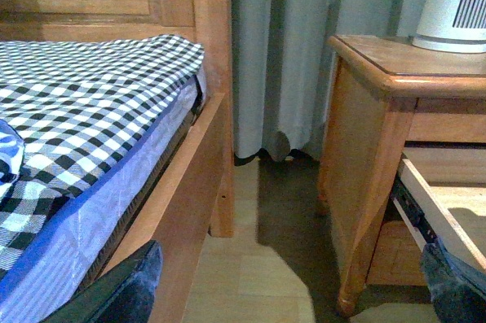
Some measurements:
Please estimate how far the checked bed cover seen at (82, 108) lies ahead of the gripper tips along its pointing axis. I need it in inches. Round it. 8
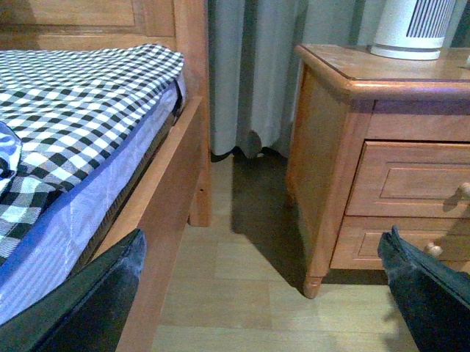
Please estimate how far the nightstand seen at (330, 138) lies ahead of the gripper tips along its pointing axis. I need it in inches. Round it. 15
